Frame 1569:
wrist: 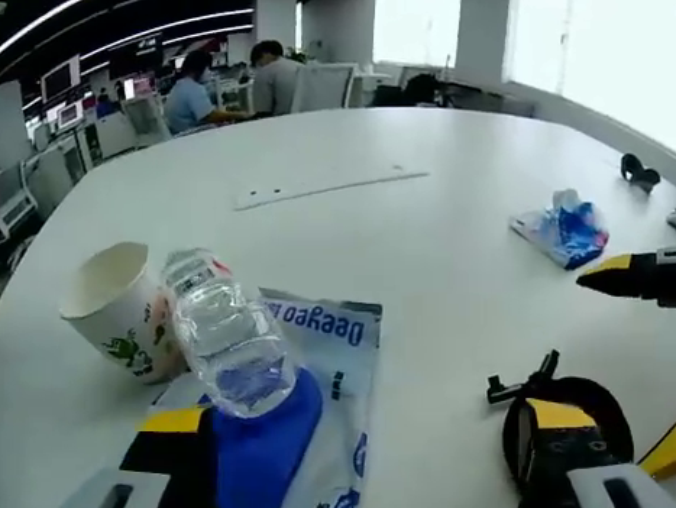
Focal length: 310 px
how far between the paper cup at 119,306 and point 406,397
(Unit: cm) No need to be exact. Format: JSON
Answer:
{"result_cm": 18}
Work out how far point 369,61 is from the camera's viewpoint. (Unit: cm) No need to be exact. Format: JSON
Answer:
{"result_cm": 389}
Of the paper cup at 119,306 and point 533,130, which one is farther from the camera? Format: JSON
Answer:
{"result": "point 533,130"}
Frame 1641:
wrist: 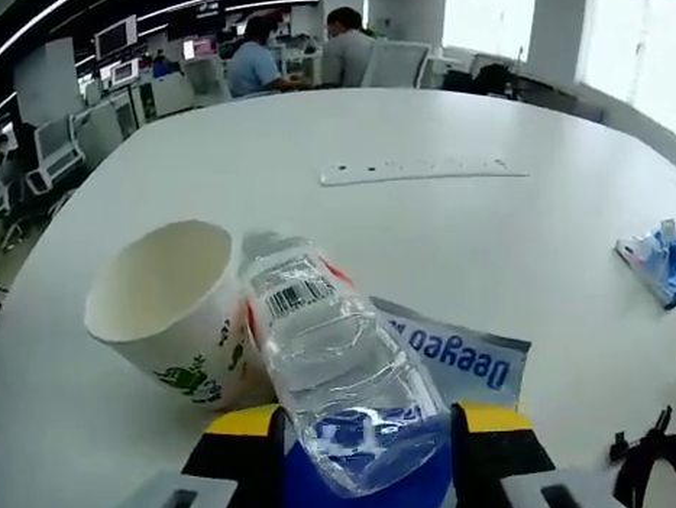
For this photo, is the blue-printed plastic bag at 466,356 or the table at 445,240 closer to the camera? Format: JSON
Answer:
{"result": "blue-printed plastic bag"}
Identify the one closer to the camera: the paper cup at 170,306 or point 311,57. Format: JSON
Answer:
{"result": "paper cup at 170,306"}
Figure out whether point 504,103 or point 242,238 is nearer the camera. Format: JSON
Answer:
{"result": "point 242,238"}
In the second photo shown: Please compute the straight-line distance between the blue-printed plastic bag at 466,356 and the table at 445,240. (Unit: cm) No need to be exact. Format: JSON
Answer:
{"result_cm": 13}
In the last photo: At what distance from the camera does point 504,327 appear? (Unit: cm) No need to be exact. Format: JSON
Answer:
{"result_cm": 18}
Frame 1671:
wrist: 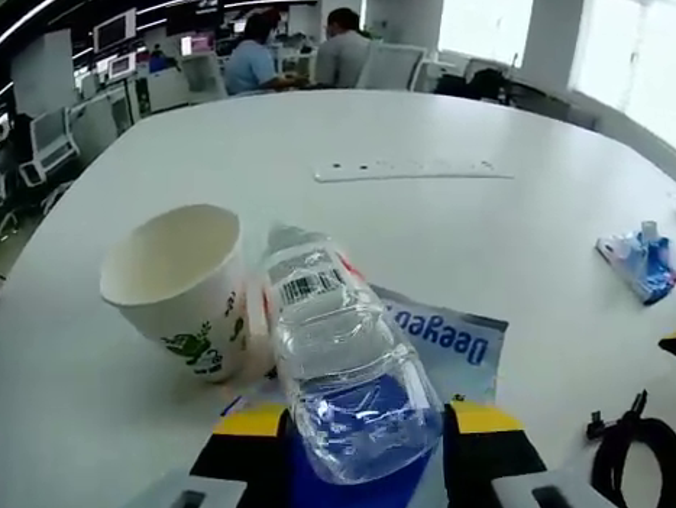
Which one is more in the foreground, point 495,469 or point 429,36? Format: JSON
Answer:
{"result": "point 495,469"}
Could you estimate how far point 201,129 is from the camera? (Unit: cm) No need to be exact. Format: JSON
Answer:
{"result_cm": 53}
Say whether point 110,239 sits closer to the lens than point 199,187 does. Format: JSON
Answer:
{"result": true}
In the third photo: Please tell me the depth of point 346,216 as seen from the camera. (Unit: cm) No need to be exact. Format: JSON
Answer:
{"result_cm": 29}
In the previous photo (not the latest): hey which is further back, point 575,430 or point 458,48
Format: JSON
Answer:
{"result": "point 458,48"}
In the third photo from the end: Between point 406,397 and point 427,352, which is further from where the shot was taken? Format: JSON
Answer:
{"result": "point 427,352"}
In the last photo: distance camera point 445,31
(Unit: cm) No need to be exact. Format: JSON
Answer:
{"result_cm": 322}
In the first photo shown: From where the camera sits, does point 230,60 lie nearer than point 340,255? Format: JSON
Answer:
{"result": false}
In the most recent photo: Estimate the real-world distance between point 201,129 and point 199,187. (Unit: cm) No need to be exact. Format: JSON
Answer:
{"result_cm": 27}
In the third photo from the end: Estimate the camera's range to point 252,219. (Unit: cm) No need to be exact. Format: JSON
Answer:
{"result_cm": 35}
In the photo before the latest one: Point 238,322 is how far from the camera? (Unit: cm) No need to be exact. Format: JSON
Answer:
{"result_cm": 13}
